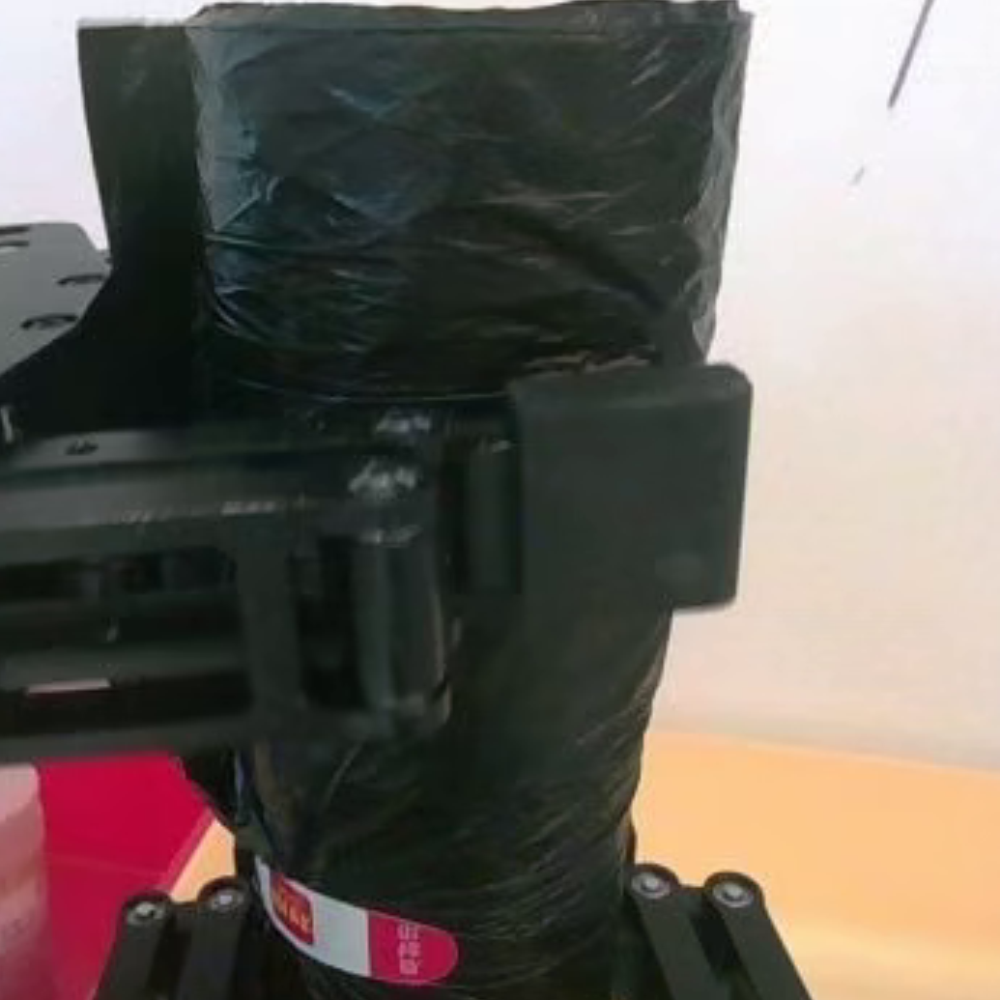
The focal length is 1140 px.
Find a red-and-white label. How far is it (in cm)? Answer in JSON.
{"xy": [381, 946], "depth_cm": 12.1}
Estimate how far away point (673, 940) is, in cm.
13.5
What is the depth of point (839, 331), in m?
0.440
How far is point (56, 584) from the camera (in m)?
0.079
